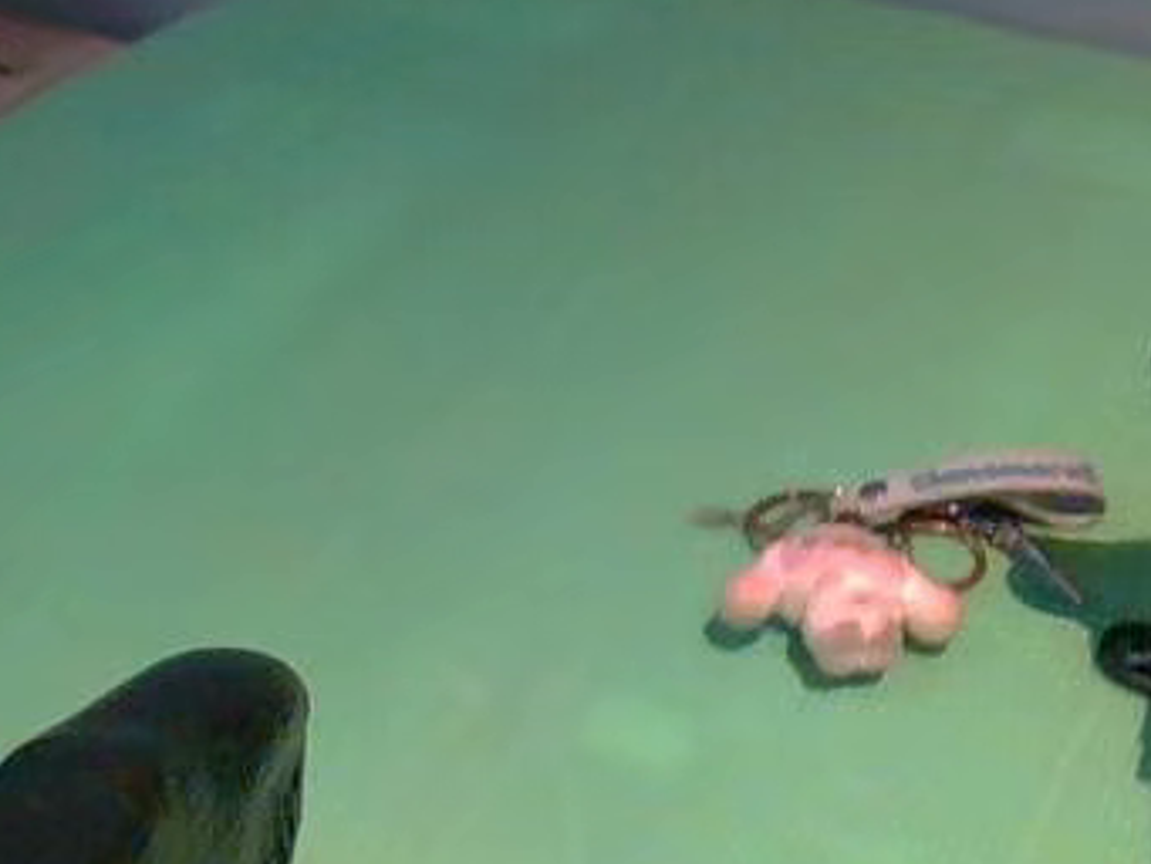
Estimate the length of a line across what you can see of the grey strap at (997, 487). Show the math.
Physical size ≈ 6.1 cm
Edge pixels: (845, 487), (1102, 487)
Size in the image = 1102 - 845 = 257 px
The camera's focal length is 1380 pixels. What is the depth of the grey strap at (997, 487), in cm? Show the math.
Distance = focal length × physical size / size in the image = 1380 × 6.1 / 257 = 32.8 cm
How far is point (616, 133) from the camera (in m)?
0.48
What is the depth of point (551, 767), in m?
0.30
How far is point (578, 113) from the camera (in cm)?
48.5
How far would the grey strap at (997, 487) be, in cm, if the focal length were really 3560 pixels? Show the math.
Distance = focal length × physical size / size in the image = 3560 × 6.1 / 257 = 84.5 cm
